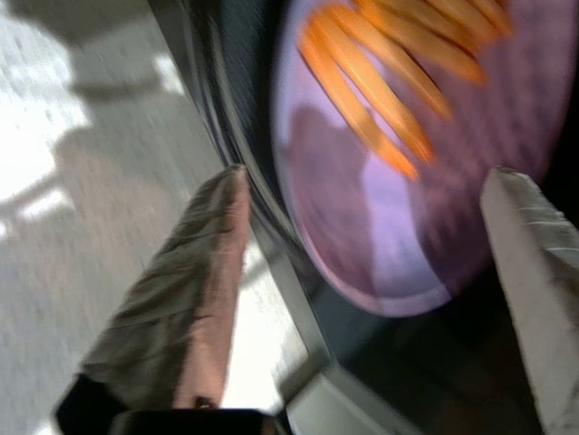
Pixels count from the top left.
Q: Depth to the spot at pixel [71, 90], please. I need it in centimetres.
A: It's roughly 19 centimetres from the lens.
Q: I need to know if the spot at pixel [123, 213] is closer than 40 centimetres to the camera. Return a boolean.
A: True
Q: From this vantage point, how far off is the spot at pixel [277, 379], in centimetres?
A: It's roughly 32 centimetres from the lens.
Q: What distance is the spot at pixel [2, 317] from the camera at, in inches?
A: Roughly 8 inches.
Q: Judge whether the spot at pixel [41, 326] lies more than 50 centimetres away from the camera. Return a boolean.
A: False
